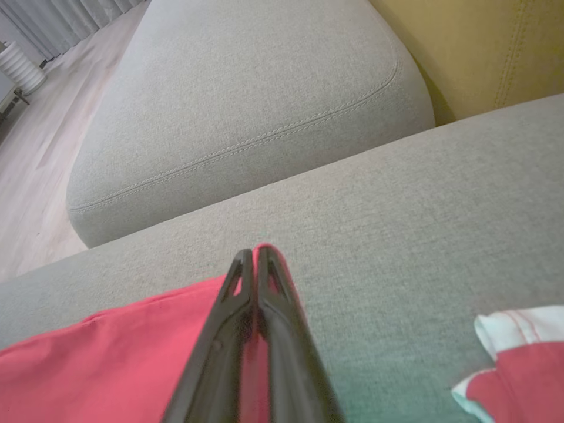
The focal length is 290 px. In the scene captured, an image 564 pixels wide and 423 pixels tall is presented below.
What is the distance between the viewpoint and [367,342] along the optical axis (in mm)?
144

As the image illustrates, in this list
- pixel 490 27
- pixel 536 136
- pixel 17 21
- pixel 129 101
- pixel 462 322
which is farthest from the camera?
pixel 17 21

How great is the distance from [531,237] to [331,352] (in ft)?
0.389

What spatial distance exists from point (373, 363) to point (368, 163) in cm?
15.7

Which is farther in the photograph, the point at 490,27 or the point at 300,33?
the point at 300,33

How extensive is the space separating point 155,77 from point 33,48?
3.711 metres

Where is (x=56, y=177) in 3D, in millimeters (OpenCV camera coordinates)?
(-1063, -167, 1269)

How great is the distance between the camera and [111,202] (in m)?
0.394

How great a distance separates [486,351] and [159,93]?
487 millimetres

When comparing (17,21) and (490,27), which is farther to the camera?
(17,21)

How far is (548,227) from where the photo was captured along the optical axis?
15.8 centimetres

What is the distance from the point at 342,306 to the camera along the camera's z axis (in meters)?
0.160

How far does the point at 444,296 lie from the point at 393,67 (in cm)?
28.7

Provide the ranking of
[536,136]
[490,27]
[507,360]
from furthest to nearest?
[490,27] > [536,136] > [507,360]

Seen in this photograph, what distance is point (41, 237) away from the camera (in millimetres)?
1025

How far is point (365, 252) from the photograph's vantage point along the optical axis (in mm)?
178

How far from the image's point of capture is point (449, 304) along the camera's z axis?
0.478 feet

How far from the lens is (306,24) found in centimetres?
42.0

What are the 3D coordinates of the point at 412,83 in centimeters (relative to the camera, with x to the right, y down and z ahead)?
(14.5, -14.3, 34.8)

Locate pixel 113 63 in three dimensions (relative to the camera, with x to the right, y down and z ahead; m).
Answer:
(-1.167, -1.031, 1.955)

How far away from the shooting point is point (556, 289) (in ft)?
0.449

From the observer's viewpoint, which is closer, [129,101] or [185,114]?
[185,114]

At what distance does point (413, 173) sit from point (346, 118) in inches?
5.75
